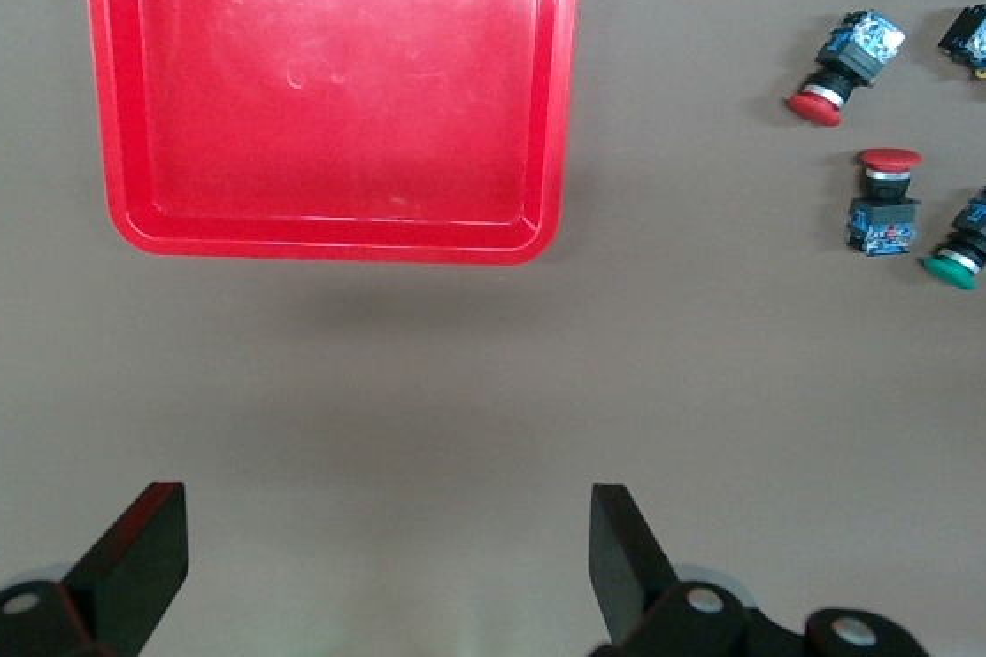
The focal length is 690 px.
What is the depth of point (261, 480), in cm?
60.9
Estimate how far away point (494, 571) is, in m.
0.640
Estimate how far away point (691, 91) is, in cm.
51.5
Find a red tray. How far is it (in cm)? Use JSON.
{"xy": [331, 54], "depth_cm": 50.3}
